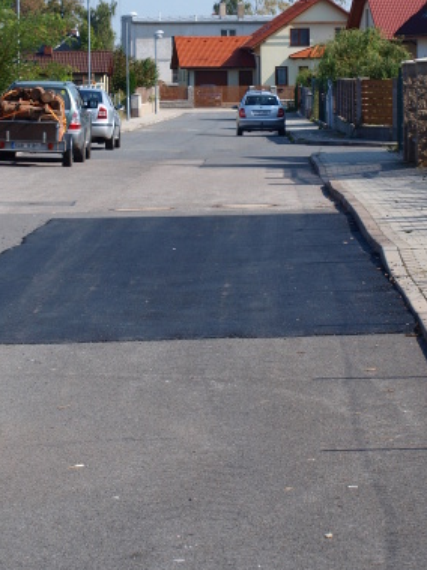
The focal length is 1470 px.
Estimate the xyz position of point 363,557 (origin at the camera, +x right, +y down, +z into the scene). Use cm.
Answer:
(59, 107, 591)

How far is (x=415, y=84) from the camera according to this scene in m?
28.3

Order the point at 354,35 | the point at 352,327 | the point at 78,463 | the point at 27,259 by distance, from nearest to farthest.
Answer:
the point at 78,463, the point at 352,327, the point at 27,259, the point at 354,35

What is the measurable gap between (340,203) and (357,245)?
231 inches

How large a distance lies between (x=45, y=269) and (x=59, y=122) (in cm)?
1797

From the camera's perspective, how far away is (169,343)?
10.7 meters

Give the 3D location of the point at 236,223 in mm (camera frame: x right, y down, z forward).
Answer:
(307, -813, 19449)

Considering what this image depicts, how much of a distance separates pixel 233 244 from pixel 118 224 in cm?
285

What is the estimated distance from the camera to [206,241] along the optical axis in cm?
1727

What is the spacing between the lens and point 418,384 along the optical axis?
9095 mm

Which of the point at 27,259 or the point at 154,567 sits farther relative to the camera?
the point at 27,259

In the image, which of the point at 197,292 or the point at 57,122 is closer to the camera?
the point at 197,292

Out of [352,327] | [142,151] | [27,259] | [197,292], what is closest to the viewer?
[352,327]

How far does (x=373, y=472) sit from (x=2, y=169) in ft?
82.8

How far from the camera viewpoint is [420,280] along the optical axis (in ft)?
41.7

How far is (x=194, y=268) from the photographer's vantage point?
14791 mm

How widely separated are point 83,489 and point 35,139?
85.7 ft

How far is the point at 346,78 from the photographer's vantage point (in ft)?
174

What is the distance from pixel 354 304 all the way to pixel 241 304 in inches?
37.7

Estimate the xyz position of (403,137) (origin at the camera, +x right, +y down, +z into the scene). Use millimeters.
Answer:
(4033, -3116, 31043)

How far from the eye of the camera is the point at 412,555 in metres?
5.92

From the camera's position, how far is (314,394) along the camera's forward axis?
8.94 metres

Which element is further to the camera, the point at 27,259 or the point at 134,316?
the point at 27,259
